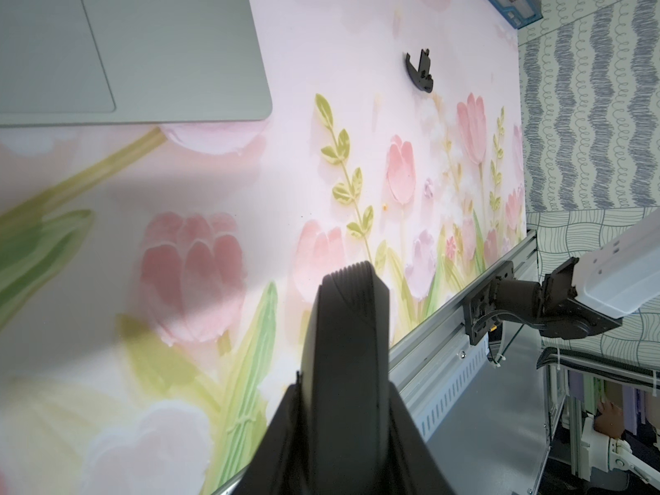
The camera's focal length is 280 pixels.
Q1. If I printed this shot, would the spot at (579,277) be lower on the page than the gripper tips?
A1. No.

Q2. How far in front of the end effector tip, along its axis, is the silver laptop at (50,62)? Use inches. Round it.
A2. 3 in.

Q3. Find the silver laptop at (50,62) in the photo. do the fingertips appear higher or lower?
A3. Lower.

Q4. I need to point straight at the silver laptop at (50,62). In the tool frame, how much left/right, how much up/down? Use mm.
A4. Left 122 mm / up 98 mm.

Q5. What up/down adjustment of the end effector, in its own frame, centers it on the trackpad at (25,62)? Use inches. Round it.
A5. Up 4 in.

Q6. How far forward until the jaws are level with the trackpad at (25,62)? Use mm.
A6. 68 mm.

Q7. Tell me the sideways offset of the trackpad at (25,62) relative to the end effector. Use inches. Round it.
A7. Left 5 in.

